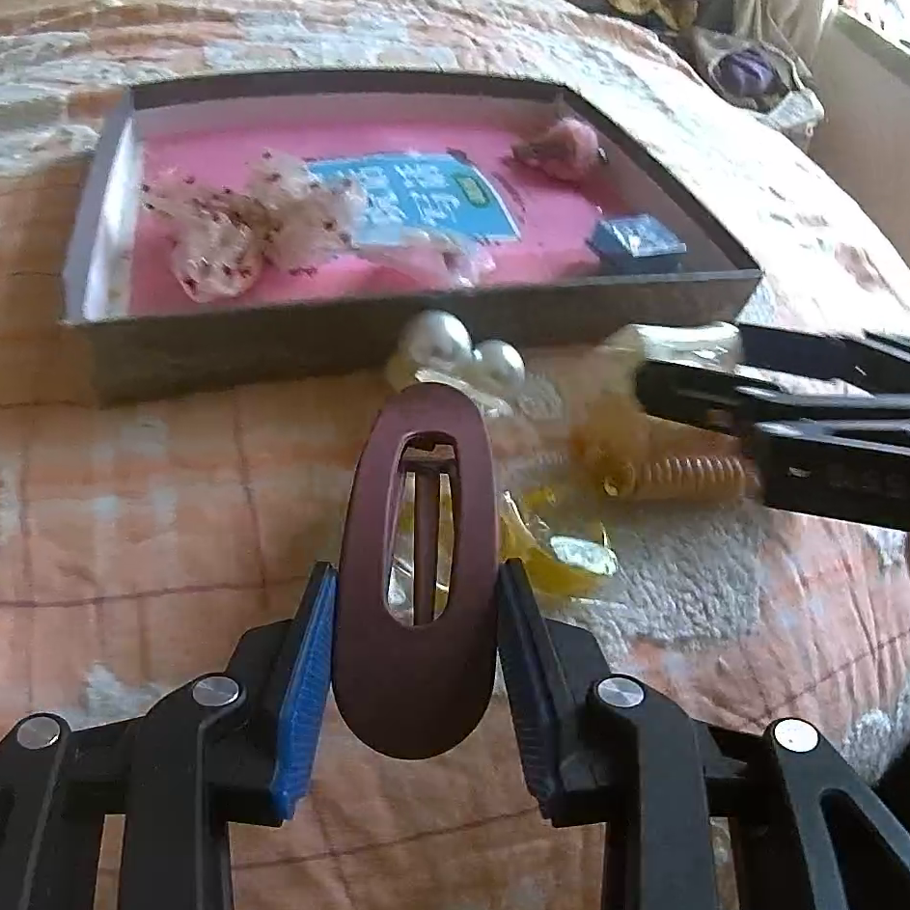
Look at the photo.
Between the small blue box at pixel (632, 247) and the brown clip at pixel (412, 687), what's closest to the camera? brown clip
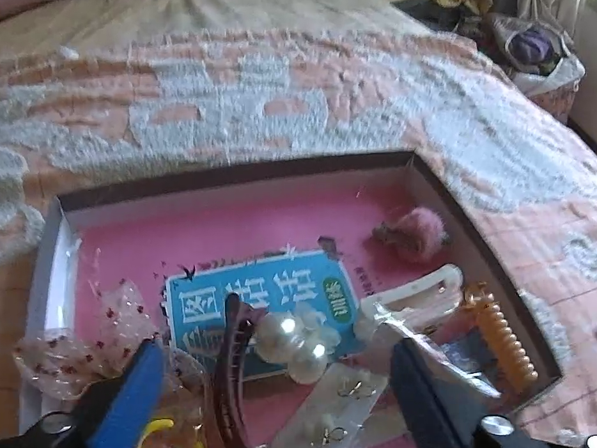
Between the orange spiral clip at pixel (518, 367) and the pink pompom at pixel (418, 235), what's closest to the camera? orange spiral clip
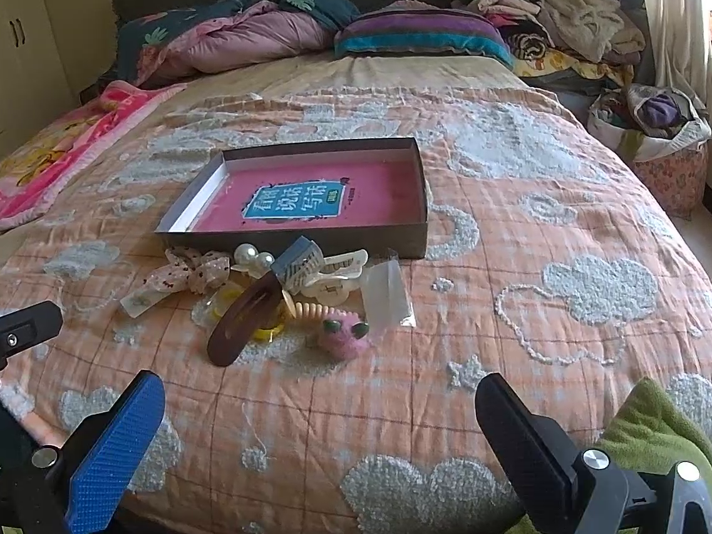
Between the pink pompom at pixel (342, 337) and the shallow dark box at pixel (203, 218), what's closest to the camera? pink pompom
